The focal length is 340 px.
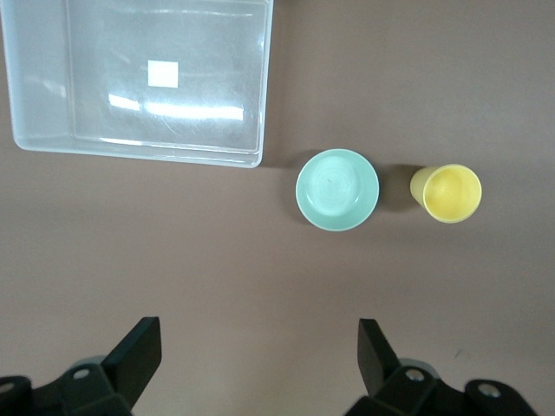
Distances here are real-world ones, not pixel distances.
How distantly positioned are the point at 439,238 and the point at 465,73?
251 mm

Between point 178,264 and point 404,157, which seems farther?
point 178,264

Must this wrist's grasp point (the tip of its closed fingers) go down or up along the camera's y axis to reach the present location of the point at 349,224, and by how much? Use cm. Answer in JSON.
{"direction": "up", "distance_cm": 4.4}

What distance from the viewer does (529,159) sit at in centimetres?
50.7

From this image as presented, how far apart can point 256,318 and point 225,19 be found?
0.47 meters

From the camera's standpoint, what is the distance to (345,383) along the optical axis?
0.61 metres

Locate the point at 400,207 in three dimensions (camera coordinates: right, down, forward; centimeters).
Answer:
(19.0, -0.7, 53.1)

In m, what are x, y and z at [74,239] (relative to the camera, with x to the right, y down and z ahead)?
(-0.346, 0.047, 0.560)

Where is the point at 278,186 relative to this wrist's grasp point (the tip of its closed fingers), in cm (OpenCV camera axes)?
(0.8, -10.1, 36.5)

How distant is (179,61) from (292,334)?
47.8 centimetres

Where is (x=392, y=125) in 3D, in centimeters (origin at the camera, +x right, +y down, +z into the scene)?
(16.8, -13.0, 50.2)

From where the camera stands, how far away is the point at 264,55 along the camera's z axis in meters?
0.49

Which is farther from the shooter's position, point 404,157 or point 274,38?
point 404,157

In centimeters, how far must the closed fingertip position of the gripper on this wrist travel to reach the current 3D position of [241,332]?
45.5

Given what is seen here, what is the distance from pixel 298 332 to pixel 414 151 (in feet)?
1.17

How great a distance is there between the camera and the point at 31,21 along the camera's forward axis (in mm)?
438

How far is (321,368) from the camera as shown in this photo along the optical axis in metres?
0.60

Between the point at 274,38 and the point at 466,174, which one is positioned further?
the point at 274,38

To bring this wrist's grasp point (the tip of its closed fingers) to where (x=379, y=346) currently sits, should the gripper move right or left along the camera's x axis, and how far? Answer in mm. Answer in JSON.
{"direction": "right", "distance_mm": 47}

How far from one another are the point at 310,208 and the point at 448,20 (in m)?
0.33

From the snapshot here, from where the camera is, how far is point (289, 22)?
0.47 m

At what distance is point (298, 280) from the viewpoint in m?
0.56

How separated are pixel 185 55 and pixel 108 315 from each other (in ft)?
1.50

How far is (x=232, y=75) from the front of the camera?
49.4cm

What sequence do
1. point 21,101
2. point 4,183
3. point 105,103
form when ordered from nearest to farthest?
point 21,101 → point 105,103 → point 4,183

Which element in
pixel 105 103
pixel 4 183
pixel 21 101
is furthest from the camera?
pixel 4 183

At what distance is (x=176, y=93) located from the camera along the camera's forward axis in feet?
1.65
